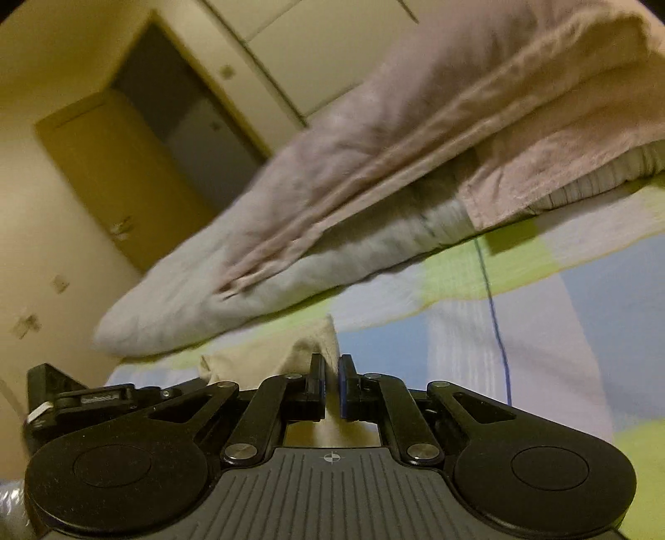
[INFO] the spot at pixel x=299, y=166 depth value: 394mm
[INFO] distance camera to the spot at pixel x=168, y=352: 651mm
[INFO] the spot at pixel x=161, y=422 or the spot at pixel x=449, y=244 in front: The spot at pixel x=161, y=422
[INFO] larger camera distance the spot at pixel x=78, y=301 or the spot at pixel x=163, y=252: The spot at pixel x=163, y=252
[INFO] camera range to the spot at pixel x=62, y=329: 1349mm
